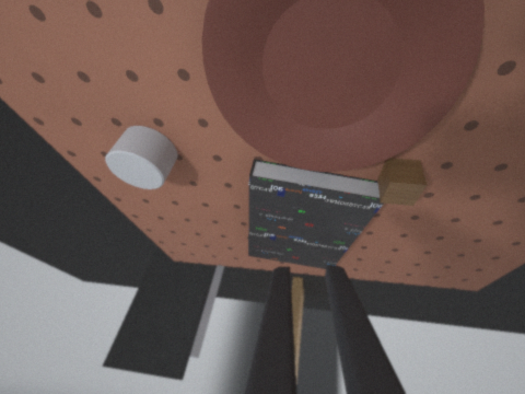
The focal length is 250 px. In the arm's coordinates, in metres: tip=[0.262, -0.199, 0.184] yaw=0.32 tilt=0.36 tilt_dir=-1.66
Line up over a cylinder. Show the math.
Cylinder: pixel (142, 158)
Going straight down, the gripper lands at: (321, 85)
Offset right in the picture ≈ -0.143 m
Offset up in the picture ≈ -0.058 m
Picture right, in the arm's axes = (cos(yaw), sin(yaw)) = (cos(0.32), sin(0.32)) = (0.949, 0.315)
Picture up, in the arm's axes = (-sin(yaw), cos(yaw)) = (-0.315, 0.949)
Move = offset right × picture right + offset up × picture up = -0.143 × (0.949, 0.315) + (-0.058) × (-0.315, 0.949) = (-0.117, -0.100) m
Target = tip + move = (0.262, -0.199) + (-0.117, -0.100) = (0.145, -0.299) m
Distance to move = √((-0.117)² + (-0.100)²) = 0.154 m
Lined up already (within 0.02 m)? 0.154 ≥ 0.02, so no
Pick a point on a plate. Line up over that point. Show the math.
Plate: pixel (338, 73)
Going straight down, the gripper lands at: (321, 85)
Offset right in the picture ≈ 0.009 m
Offset up in the picture ≈ 0.010 m
Picture right, in the arm's axes = (cos(yaw), sin(yaw)) = (cos(0.32), sin(0.32)) = (0.949, 0.315)
Picture up, in the arm's axes = (-sin(yaw), cos(yaw)) = (-0.315, 0.949)
Move = offset right × picture right + offset up × picture up = 0.009 × (0.949, 0.315) + 0.010 × (-0.315, 0.949) = (0.005, 0.012) m
Target = tip + move = (0.262, -0.199) + (0.005, 0.012) = (0.267, -0.187) m
Distance to move = √(0.005² + 0.012²) = 0.013 m
Lined up already (within 0.02 m)? 0.013 < 0.02, so yes
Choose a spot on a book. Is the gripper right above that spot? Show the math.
Book: pixel (306, 213)
Going straight down, the gripper lands at: (321, 85)
Offset right in the picture ≈ 0.002 m
Offset up in the picture ≈ -0.134 m
Picture right, in the arm's axes = (cos(yaw), sin(yaw)) = (cos(0.32), sin(0.32)) = (0.949, 0.315)
Picture up, in the arm's axes = (-sin(yaw), cos(yaw)) = (-0.315, 0.949)
Move = offset right × picture right + offset up × picture up = 0.002 × (0.949, 0.315) + (-0.134) × (-0.315, 0.949) = (0.044, -0.127) m
Target = tip + move = (0.262, -0.199) + (0.044, -0.127) = (0.306, -0.326) m
Distance to move = √(0.044² + (-0.127)²) = 0.134 m
Lined up (within 0.02 m)? 0.134 ≥ 0.02, so no
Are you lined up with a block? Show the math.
Block: pixel (401, 182)
Going straight down, the gripper lands at: (321, 85)
Offset right in the picture ≈ 0.074 m
Offset up in the picture ≈ -0.063 m
Picture right, in the arm's axes = (cos(yaw), sin(yaw)) = (cos(0.32), sin(0.32)) = (0.949, 0.315)
Picture up, in the arm's axes = (-sin(yaw), cos(yaw)) = (-0.315, 0.949)
Move = offset right × picture right + offset up × picture up = 0.074 × (0.949, 0.315) + (-0.063) × (-0.315, 0.949) = (0.090, -0.036) m
Target = tip + move = (0.262, -0.199) + (0.090, -0.036) = (0.352, -0.235) m
Distance to move = √(0.090² + (-0.036)²) = 0.097 m
Lined up (within 0.02 m)? 0.097 ≥ 0.02, so no
